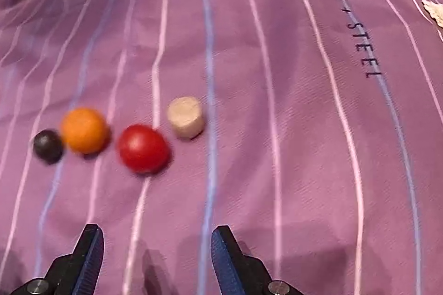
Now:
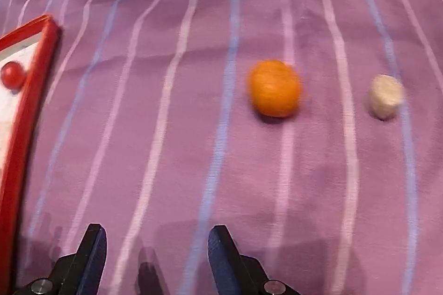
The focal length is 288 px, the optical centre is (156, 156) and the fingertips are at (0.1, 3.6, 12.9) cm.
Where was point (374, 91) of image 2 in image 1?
[168, 115]
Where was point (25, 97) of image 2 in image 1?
out of view
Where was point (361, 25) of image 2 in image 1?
[191, 45]
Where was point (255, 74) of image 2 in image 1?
[65, 122]
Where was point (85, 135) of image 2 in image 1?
out of view
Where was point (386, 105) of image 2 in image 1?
[179, 127]
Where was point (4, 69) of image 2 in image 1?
out of view
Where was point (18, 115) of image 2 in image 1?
out of view
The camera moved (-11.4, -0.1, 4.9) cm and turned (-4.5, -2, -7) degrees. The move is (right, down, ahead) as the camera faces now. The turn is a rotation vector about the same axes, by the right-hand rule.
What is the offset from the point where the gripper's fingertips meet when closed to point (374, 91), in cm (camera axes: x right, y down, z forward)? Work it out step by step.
Same point in image 1: (168, 115)
Lens distortion: too large to triangulate
Depth ≈ 13.5 cm
Right of the camera ≈ 13.4 cm
Down from the camera ≈ -4.0 cm
From the fingertips = (right, down, depth) - fingertips = (13.4, -4.0, 13.5) - (0.1, 3.6, 12.9) = (13.3, -7.6, 0.6) cm
Between the fingers? no
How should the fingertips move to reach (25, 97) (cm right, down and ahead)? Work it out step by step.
Same point in image 1: out of view, so can't triangulate
Depth ≈ 23.4 cm
Right of the camera ≈ -11.7 cm
Down from the camera ≈ -5.3 cm
From the fingertips = (right, down, depth) - fingertips = (-11.7, -5.3, 23.4) - (0.1, 3.6, 12.9) = (-11.8, -8.9, 10.5) cm
Between the fingers? no
